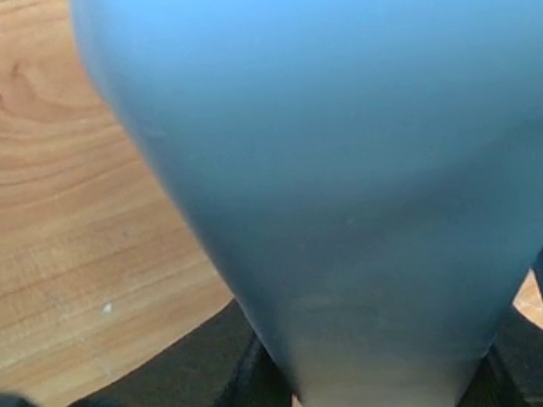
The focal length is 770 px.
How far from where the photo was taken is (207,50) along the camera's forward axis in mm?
41

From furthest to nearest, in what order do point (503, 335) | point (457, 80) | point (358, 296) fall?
point (503, 335)
point (358, 296)
point (457, 80)

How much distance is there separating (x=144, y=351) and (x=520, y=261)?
143 mm

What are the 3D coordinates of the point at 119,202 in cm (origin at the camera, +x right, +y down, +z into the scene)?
(-3.8, 0.0, 20.6)

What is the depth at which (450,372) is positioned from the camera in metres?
0.10

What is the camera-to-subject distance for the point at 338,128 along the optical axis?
0.145 feet

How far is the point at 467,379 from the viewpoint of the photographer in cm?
11.0

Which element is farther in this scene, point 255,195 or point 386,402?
point 386,402

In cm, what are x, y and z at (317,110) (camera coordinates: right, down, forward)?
(0.3, -0.5, 4.3)

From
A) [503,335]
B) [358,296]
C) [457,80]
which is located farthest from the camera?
[503,335]

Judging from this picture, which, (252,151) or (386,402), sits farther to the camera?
(386,402)

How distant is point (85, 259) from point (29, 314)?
19mm

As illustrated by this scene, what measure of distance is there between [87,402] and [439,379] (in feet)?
0.16

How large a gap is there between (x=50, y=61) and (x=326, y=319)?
0.16 m

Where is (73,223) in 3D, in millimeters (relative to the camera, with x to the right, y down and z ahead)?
(-48, 5, 199)

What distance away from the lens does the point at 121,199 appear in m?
0.21

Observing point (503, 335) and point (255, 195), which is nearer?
point (255, 195)

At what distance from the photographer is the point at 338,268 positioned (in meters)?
0.06

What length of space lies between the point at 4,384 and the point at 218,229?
141mm

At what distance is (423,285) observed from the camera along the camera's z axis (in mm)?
67

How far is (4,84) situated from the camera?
20.5 cm

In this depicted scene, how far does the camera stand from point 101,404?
82mm

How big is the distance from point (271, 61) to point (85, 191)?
168 millimetres
